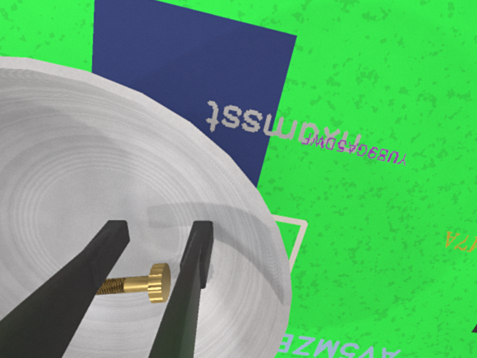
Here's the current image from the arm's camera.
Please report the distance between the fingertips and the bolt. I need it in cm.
Approximately 2.6 cm.
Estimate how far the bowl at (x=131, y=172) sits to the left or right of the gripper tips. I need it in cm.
1.4 cm left, approximately.
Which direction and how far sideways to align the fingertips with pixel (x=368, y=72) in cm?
9.7 cm right to line up with pixel (x=368, y=72).
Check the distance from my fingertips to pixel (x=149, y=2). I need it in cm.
Roughly 10.3 cm.
